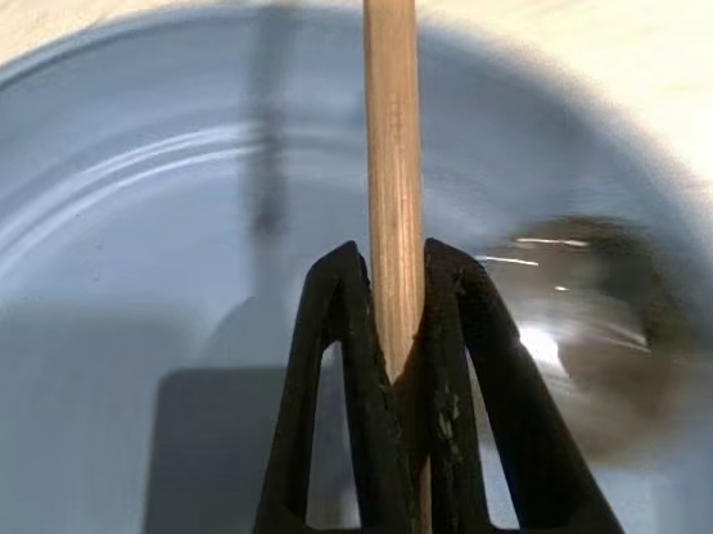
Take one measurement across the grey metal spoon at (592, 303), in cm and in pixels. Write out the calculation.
True span ≈ 4.8 cm
Edge pixels: (547, 219), (662, 431)
Span in the image = √((662 − 547)² + (431 − 219)²) = 241 px
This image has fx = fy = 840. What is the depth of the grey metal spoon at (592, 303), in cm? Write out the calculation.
Distance from the camera = focal length × true span ÷ span in the image = 840 × 4.8 ÷ 241 = 16.7 cm
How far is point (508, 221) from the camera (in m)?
0.174
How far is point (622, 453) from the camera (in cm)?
15.9
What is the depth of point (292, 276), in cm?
17.8
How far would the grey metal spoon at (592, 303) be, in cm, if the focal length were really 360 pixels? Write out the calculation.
Distance from the camera = focal length × true span ÷ span in the image = 360 × 4.8 ÷ 241 = 7.2 cm
